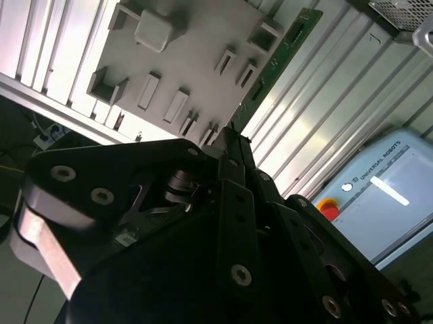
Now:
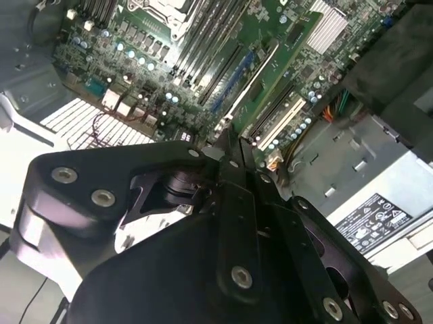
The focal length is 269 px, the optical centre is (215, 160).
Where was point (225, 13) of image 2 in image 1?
out of view
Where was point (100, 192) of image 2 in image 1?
on the gripper
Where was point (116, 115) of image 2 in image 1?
out of view
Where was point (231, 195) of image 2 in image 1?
on the gripper
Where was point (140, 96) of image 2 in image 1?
out of view
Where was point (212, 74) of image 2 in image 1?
out of view
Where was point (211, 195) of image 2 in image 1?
on the gripper
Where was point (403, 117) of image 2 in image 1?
out of view
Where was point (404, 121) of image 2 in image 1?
out of view
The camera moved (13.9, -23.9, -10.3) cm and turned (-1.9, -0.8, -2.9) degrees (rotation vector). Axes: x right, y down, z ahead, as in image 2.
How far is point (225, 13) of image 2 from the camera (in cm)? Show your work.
Same point in image 1: out of view, so can't triangulate
Estimated depth ~ 29.5 cm
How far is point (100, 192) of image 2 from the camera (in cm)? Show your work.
Same point in image 1: it moves with the camera, so can't triangulate
Estimated depth ~ 7.4 cm
